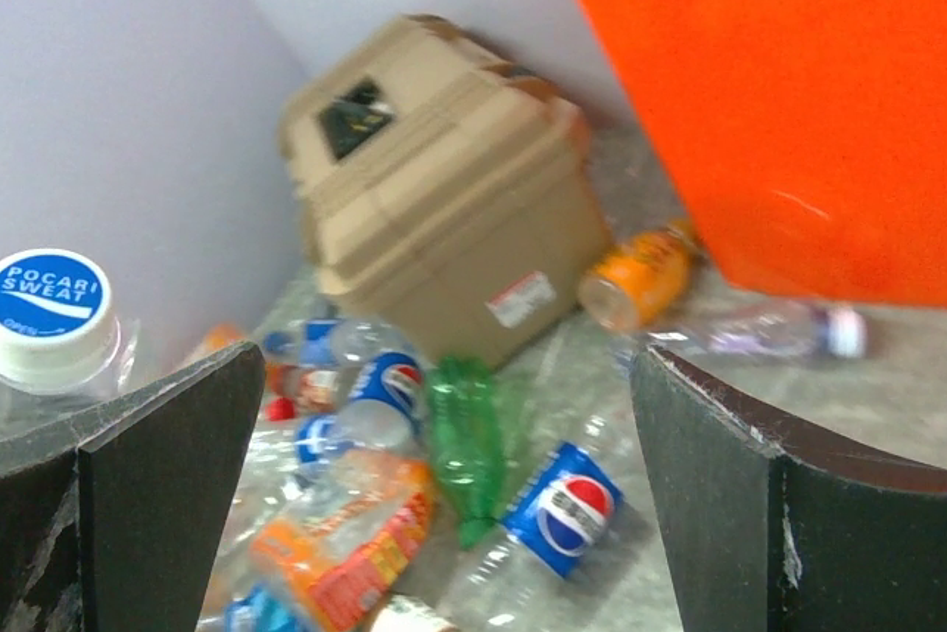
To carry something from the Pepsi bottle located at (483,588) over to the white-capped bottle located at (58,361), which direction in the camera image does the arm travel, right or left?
left

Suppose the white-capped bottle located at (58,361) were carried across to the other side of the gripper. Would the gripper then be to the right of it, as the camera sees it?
no

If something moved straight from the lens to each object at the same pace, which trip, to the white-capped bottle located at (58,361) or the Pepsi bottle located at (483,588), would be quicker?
the white-capped bottle

